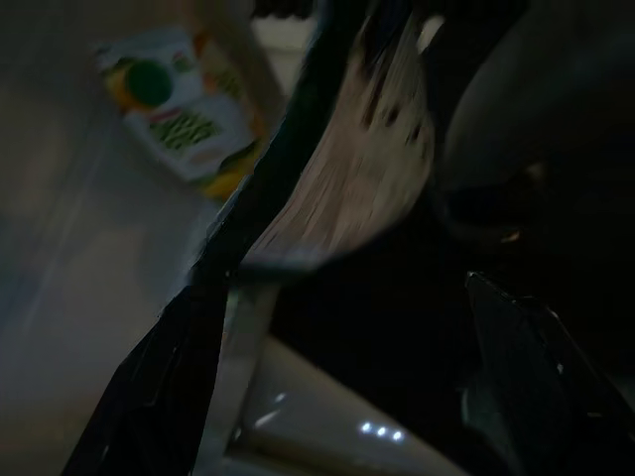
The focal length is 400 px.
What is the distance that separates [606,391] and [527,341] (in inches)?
0.59

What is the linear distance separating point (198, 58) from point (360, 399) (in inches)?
24.35

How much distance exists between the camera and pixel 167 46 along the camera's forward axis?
0.934 ft

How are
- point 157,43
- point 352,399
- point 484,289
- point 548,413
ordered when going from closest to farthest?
point 548,413 → point 484,289 → point 157,43 → point 352,399

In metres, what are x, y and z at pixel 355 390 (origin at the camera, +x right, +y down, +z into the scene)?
(0.071, 0.276, 0.722)

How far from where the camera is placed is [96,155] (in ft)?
0.97

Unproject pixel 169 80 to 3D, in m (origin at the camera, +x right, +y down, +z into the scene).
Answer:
(-0.112, -0.120, 0.300)

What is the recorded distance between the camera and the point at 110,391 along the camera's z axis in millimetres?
70

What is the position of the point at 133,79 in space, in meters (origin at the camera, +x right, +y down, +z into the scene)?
(-0.134, -0.116, 0.289)

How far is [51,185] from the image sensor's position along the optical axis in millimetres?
272

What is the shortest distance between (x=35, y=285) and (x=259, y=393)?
560 mm

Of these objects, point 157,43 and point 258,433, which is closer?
point 157,43

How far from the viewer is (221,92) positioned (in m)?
0.33

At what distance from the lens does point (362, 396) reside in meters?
0.72

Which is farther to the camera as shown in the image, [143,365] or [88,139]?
[88,139]

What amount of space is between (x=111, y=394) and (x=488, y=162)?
0.37 m

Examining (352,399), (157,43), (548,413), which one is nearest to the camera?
(548,413)

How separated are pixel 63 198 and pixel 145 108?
0.09 metres

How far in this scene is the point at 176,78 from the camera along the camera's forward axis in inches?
11.86

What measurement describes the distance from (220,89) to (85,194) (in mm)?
135

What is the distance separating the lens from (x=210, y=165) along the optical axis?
1.253 feet

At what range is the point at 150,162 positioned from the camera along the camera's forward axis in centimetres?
34.7

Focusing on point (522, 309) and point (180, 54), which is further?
point (180, 54)
